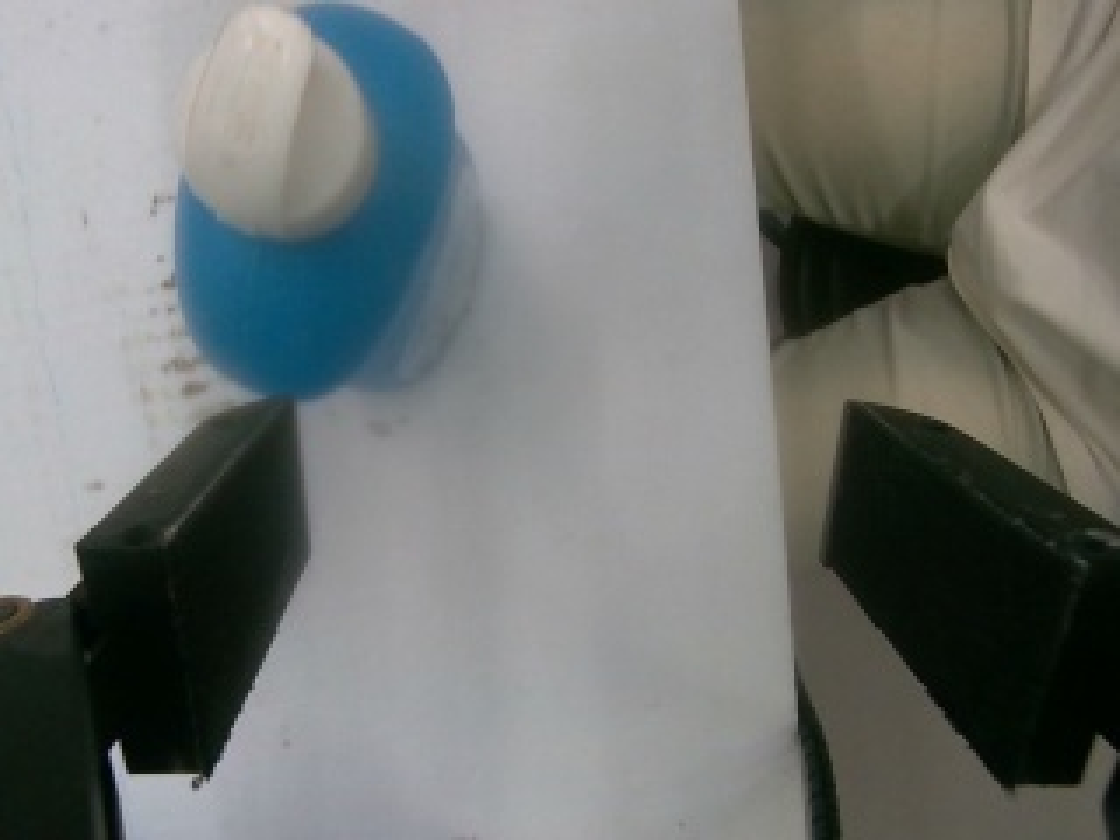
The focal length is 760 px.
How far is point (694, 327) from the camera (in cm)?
31.1
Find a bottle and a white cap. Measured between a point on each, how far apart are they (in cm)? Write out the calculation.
Bottle: at (327, 197), depth ≈ 12.5 cm
White cap: at (274, 145), depth ≈ 11.8 cm
Difference across the image ≈ 0.9 cm
Depth difference = 12.5 − 11.8 = 0.7 cm
Straight-line distance = √(difference across the image² + depth difference²) = √(0.9² + 0.7²) = 1.1 cm
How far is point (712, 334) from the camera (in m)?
0.31
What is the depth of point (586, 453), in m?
0.32
